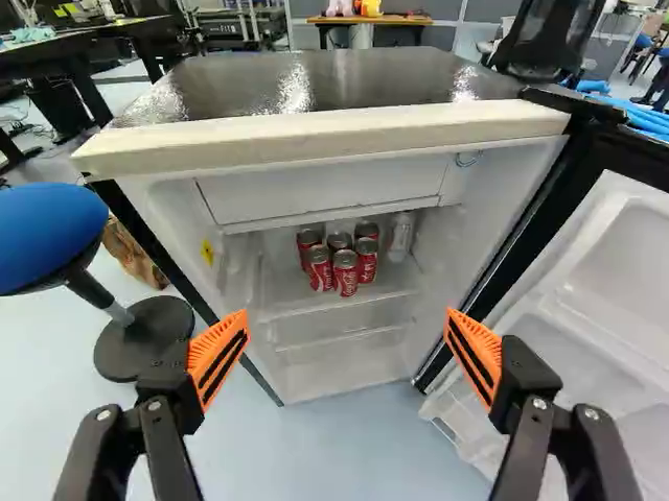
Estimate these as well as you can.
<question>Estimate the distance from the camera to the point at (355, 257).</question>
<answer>approximately 512 mm</answer>
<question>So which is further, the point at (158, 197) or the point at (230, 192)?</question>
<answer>the point at (230, 192)</answer>
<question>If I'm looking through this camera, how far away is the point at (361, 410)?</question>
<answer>approximately 755 mm</answer>
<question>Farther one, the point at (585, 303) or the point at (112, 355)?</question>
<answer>the point at (112, 355)</answer>
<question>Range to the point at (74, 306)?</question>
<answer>approximately 1015 mm</answer>
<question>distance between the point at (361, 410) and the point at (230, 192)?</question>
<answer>approximately 727 mm</answer>
